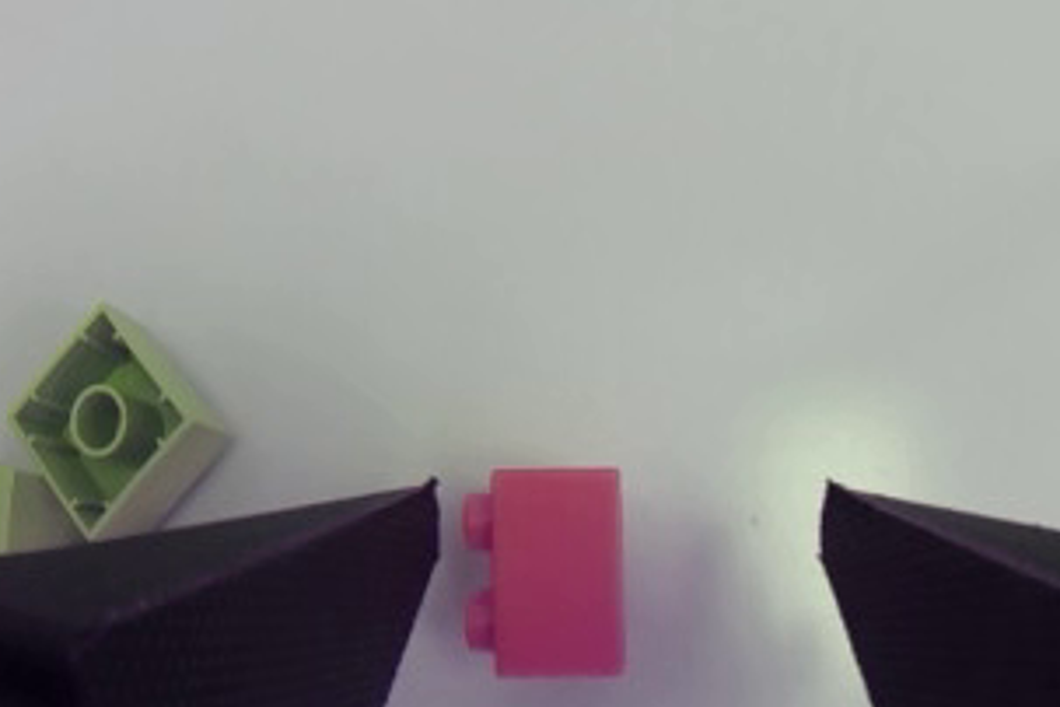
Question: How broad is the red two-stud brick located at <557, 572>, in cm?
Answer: 2.0

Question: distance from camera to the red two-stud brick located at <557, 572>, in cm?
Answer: 10.9

